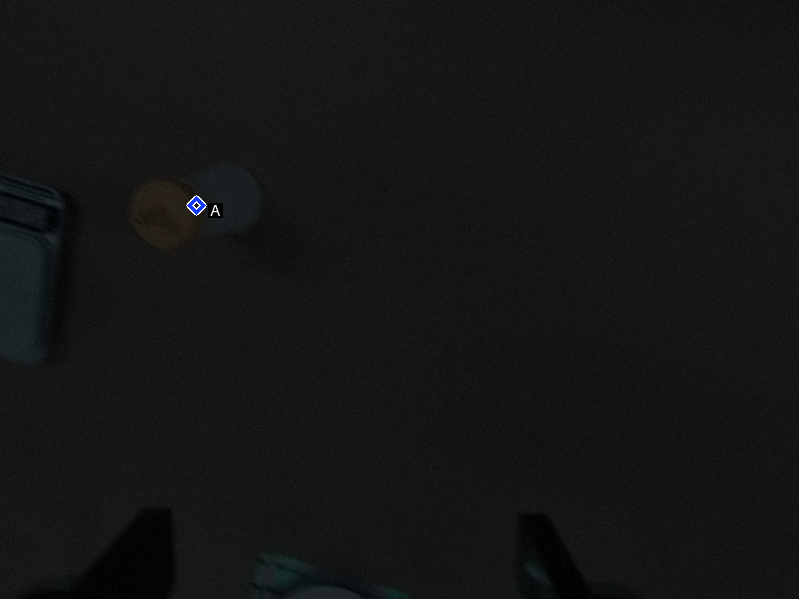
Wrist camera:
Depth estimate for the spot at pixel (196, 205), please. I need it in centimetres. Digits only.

45.5

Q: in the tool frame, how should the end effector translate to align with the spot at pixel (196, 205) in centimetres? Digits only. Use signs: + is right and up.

[-13.6, +10.8]

